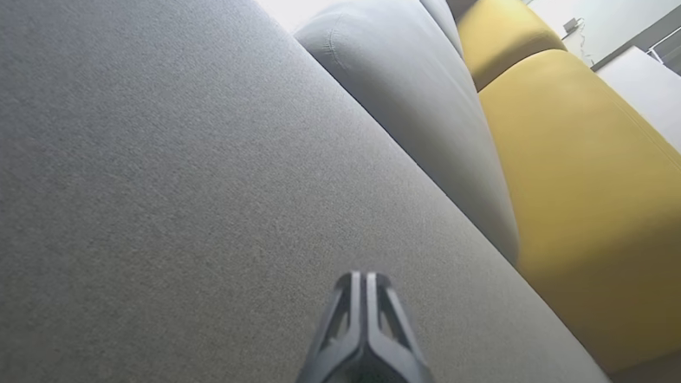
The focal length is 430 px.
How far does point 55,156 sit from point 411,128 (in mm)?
572

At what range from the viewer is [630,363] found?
0.771m

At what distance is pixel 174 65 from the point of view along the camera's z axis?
270 millimetres

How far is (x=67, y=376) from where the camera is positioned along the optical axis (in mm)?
145

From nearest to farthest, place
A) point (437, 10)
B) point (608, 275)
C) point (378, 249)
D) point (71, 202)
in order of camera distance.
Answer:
point (71, 202) < point (378, 249) < point (608, 275) < point (437, 10)

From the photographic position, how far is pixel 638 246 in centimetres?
67.6

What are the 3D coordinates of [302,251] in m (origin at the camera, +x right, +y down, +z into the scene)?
(-0.022, 0.036, 0.251)

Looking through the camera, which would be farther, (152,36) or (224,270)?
(152,36)

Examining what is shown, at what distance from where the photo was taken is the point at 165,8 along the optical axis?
11.94 inches

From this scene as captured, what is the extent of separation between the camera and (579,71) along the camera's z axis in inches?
45.91

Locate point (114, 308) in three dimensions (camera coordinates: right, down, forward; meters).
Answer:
(-0.088, 0.046, 0.165)

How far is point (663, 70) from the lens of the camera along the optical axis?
4.398 feet

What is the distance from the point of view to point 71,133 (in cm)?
19.4

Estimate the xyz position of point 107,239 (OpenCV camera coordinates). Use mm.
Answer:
(-97, 20, 178)

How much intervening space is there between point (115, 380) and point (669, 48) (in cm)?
188.1

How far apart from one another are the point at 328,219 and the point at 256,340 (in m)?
0.108

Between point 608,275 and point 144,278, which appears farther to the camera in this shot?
point 608,275

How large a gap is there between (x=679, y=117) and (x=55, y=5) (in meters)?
1.482

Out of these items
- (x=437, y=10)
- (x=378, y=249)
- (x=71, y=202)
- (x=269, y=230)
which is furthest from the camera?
(x=437, y=10)

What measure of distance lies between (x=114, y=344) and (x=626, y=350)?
894 millimetres

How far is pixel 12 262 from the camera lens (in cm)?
15.1

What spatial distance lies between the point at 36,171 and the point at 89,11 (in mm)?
121

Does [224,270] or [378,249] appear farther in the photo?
[378,249]
